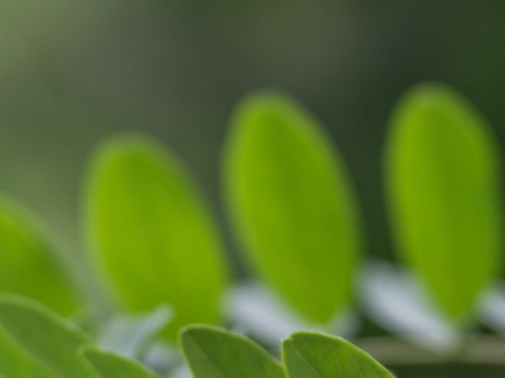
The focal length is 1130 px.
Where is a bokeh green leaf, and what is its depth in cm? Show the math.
Pixel: (445, 196)
Edges: (428, 86), (465, 313)
Size in the image = √((465 − 428)² + (313 − 86)²) = 230 px
Actual size ≈ 3.6 cm
Depth = focal length × actual size ÷ size in the image = 1130 × 3.6 ÷ 230 = 17.7 cm
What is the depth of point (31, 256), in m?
0.169
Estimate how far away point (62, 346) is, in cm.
12.5
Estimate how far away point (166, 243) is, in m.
0.176
